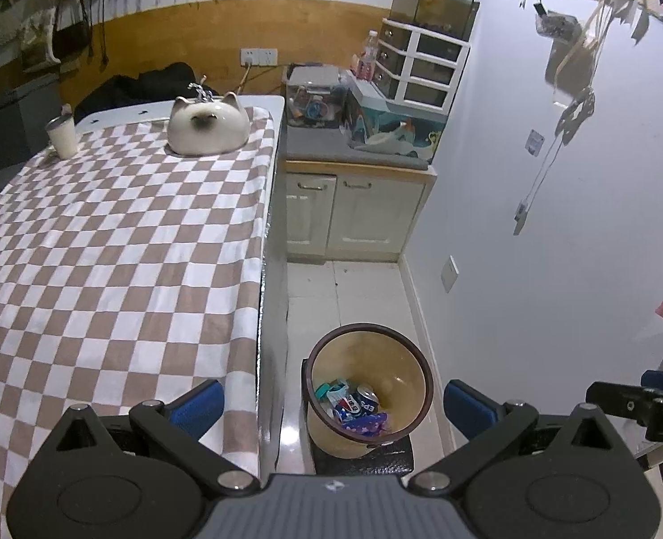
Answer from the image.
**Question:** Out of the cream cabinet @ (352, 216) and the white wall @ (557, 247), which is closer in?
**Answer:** Looks like the white wall.

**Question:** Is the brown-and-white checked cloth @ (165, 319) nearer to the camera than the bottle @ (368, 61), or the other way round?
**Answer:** It's the brown-and-white checked cloth.

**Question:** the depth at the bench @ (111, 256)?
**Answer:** The bench @ (111, 256) sits about 16.0 inches away.

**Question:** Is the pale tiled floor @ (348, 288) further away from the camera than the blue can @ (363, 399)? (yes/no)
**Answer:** yes

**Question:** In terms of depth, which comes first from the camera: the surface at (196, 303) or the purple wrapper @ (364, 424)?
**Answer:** The surface at (196, 303) is closest.

